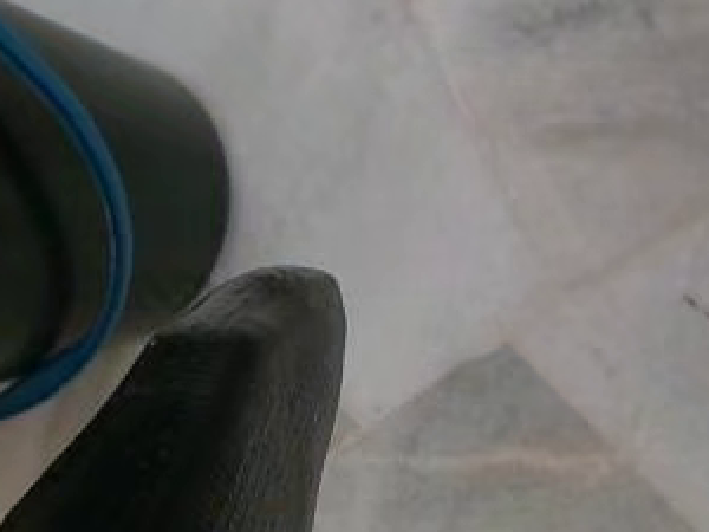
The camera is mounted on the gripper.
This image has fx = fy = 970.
(1) How far does the camera sit from pixel <391, 95>, in mm? Just the number.
Solution: 705
(2) Pixel <22, 109> — depth, in mm? Just the number.
Solution: 534
(3) So which is further, pixel <688, 299> or pixel <225, 83>?
Solution: pixel <225, 83>
